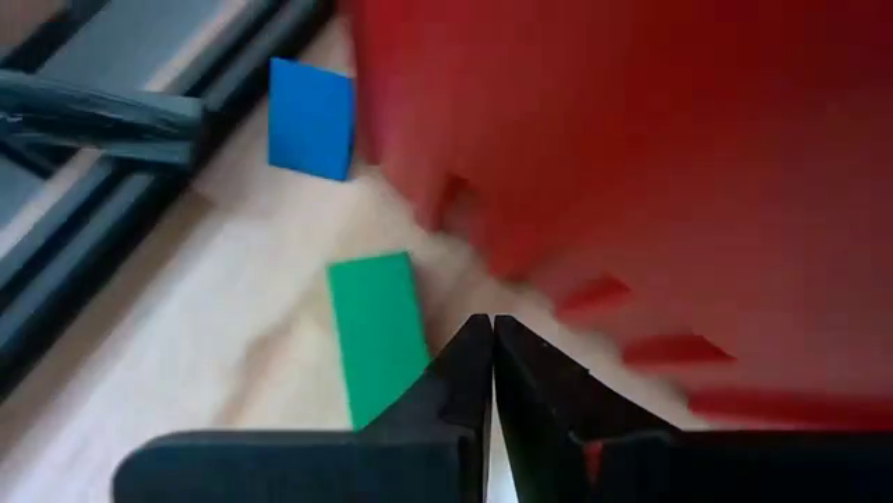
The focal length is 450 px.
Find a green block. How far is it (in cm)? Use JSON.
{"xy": [385, 356], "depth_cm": 15.1}
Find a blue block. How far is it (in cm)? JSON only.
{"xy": [311, 92], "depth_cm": 16.2}
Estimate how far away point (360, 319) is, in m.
0.15
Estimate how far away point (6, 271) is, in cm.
13.9
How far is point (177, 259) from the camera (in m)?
0.17
